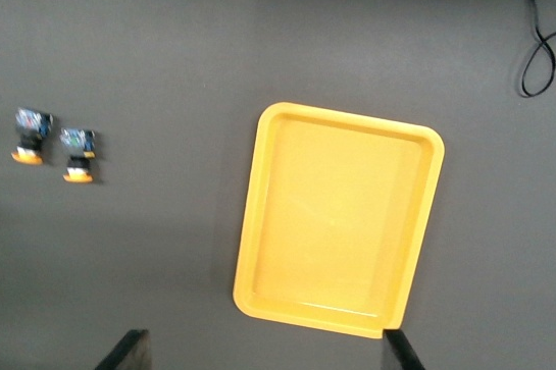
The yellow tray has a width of 27 centimetres.
